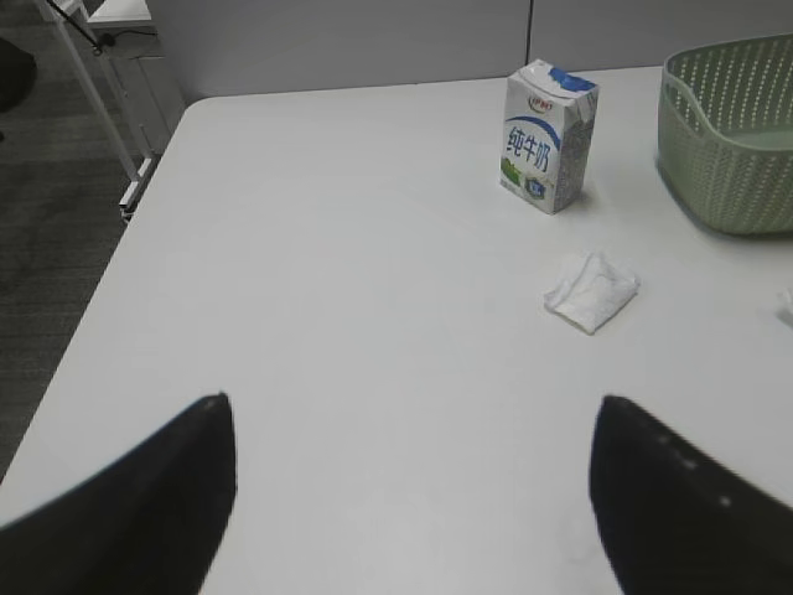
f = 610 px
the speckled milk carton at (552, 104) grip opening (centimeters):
7
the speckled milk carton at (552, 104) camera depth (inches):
17
